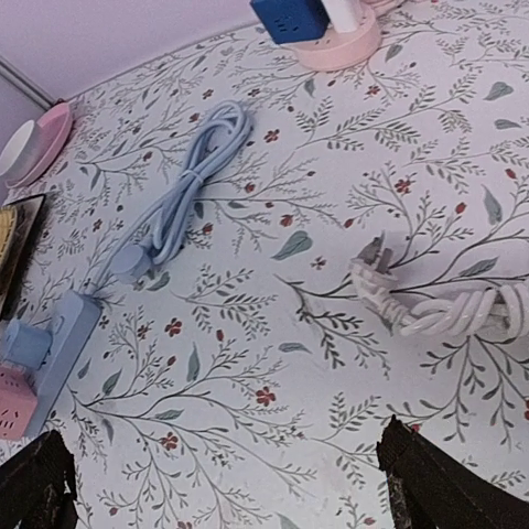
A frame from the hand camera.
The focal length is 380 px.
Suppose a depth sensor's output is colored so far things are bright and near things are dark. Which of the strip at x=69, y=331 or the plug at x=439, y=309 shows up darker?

the plug

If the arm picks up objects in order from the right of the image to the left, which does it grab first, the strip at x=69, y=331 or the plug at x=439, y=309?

the plug

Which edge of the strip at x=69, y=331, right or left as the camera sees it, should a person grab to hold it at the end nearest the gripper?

right

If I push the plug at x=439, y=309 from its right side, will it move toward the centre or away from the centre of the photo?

toward the centre

